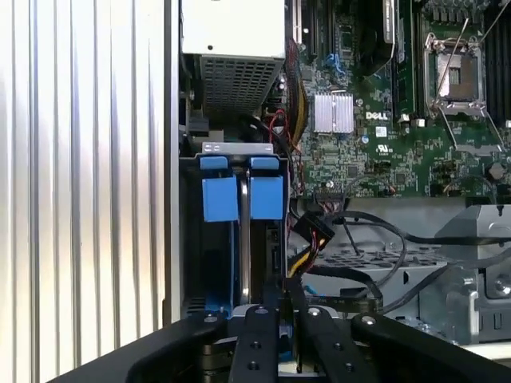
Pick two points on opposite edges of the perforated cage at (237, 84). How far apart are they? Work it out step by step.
Physical span ≈ 5.0 cm
Opposite edges: (204, 84), (271, 84)
Span in the image = 271 − 204 = 67 px
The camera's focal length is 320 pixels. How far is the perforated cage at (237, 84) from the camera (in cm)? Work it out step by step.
Distance = focal length × physical span ÷ span in the image = 320 × 5.0 ÷ 67 = 23.9 cm
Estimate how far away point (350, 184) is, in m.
0.342
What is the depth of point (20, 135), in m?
0.315
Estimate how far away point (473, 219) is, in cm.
28.8
